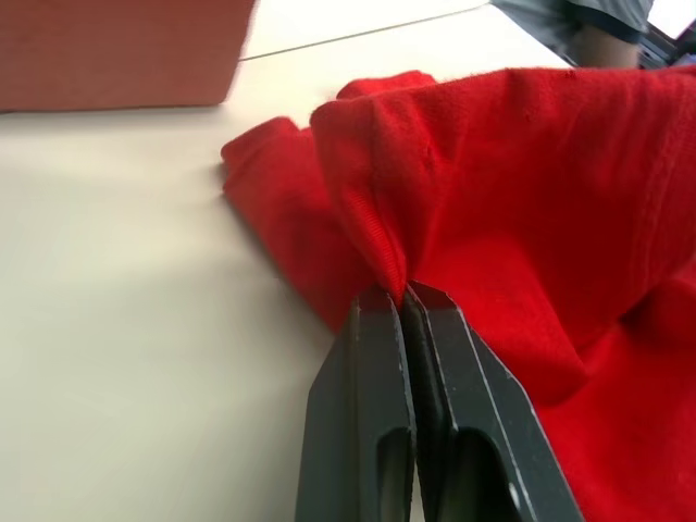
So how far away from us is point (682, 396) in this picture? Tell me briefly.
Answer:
The camera is separated from point (682, 396) by 0.113 m.
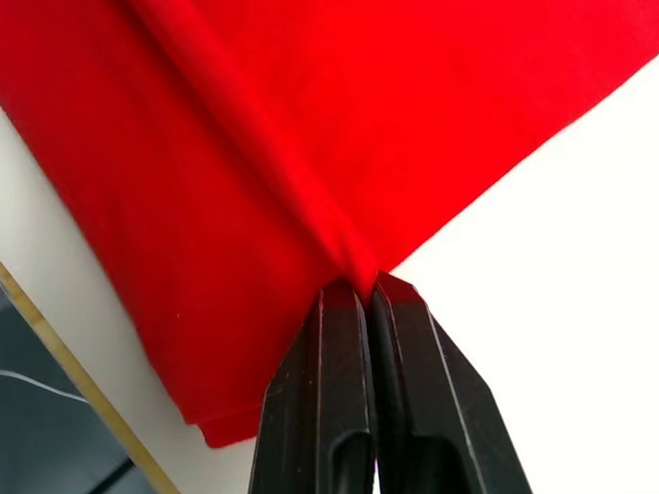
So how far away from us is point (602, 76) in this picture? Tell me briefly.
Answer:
The camera is separated from point (602, 76) by 0.125 m.
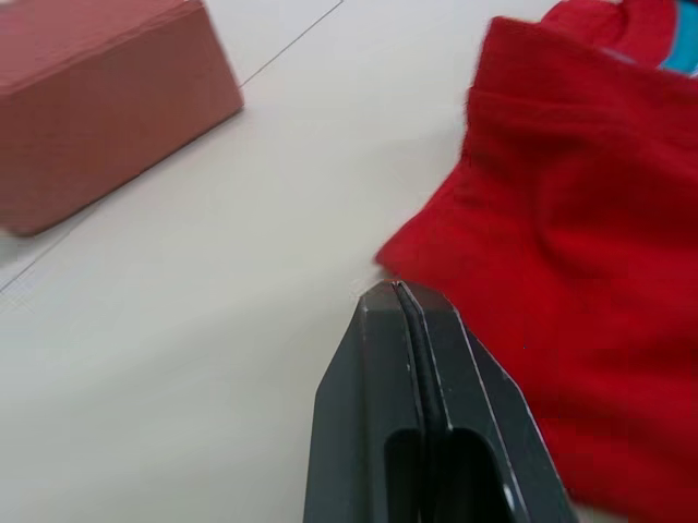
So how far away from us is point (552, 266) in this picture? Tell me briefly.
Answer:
The camera is separated from point (552, 266) by 0.107 m.
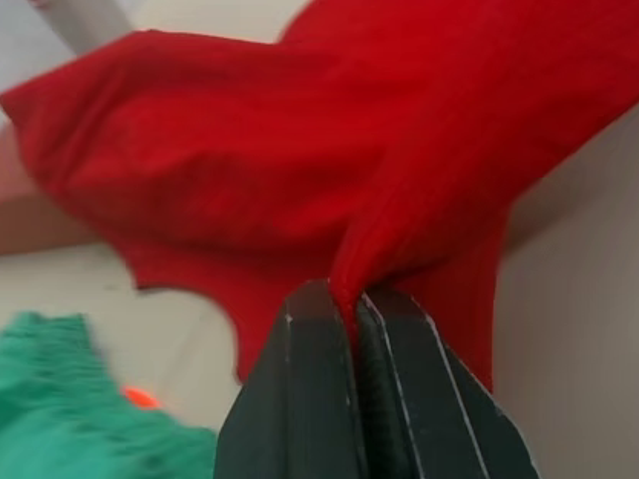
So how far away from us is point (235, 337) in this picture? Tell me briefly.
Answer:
The camera is separated from point (235, 337) by 0.245 m.
